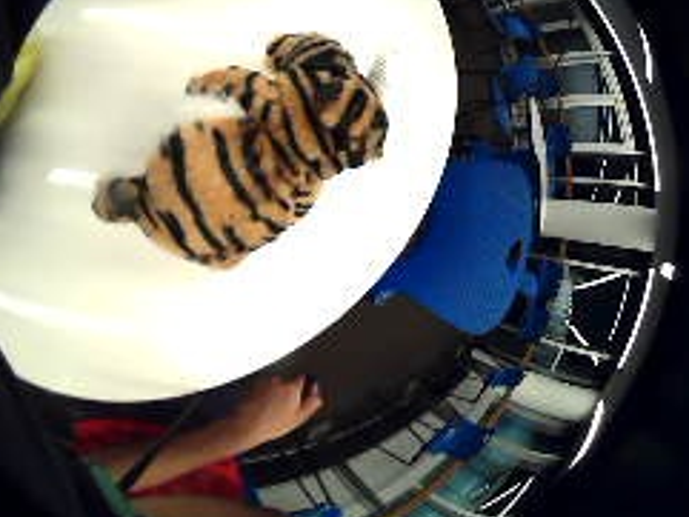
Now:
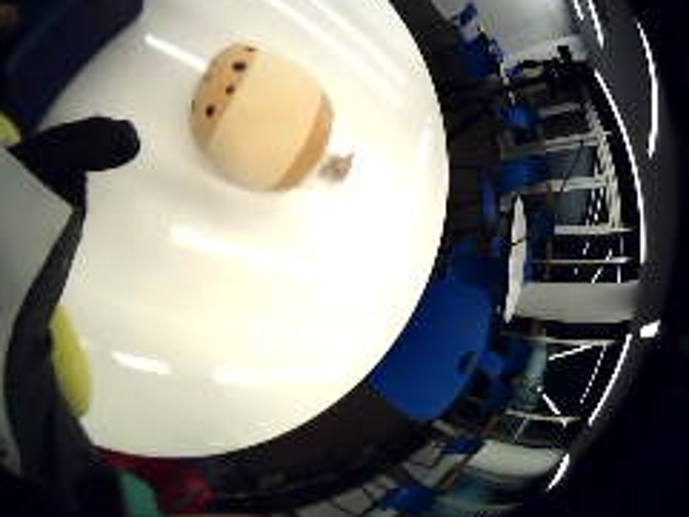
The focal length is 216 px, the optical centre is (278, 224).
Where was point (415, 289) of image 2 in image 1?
[443, 125]
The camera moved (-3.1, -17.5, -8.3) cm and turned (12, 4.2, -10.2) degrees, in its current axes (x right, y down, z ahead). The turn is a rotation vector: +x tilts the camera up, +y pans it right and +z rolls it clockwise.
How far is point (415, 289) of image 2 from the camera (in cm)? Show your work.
Same point in image 1: (443, 125)
Lens distortion: too large to triangulate
Estimated depth ≈ 36.7 cm
